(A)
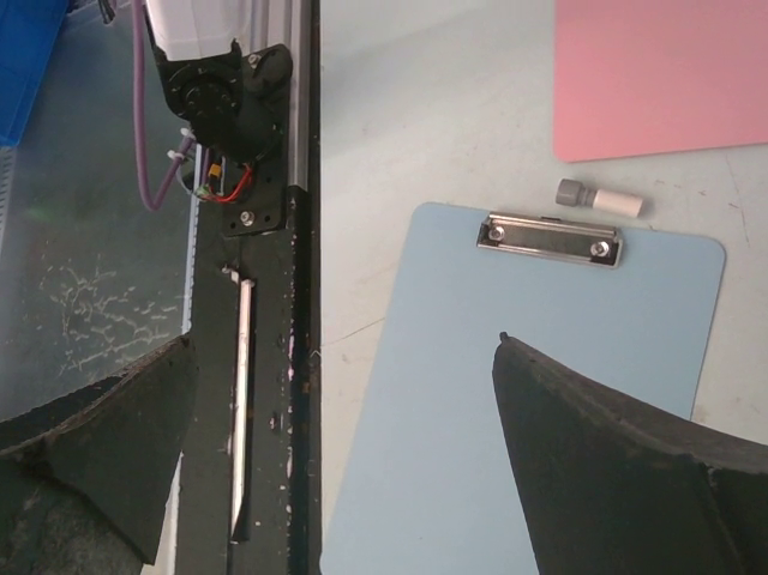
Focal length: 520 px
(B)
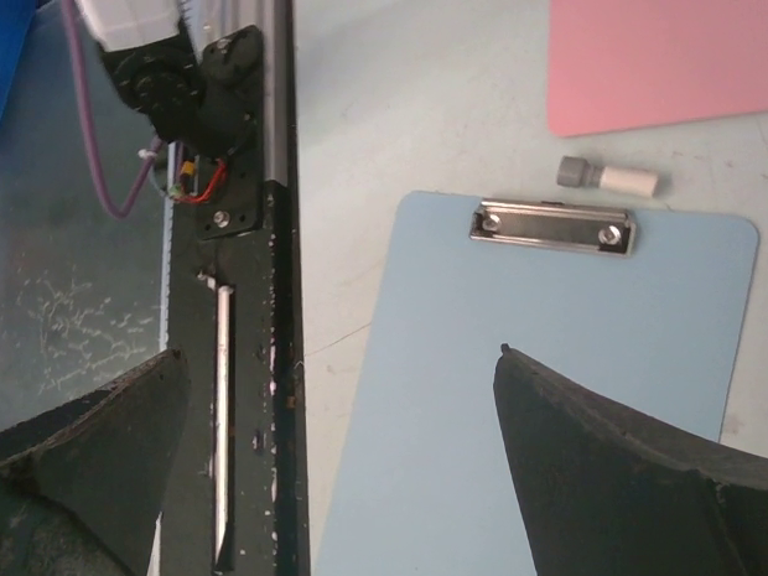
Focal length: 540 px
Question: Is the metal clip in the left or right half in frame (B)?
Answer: right

